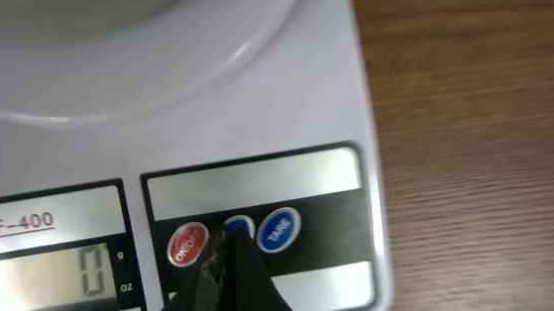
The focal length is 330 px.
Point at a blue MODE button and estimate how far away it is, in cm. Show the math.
Location: (280, 228)
Edges: (268, 252), (290, 208)
Size in pixels = √((290 − 268)² + (252 − 208)²) = 49 px
Actual size ≈ 1.5 cm
Depth = focal length × actual size / size in pixels = 330 × 1.5 / 49 = 10.1 cm
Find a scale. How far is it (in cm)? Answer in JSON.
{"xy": [122, 122], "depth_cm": 9.9}
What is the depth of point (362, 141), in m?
0.102
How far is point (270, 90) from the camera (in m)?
0.101
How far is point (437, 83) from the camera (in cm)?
12.5
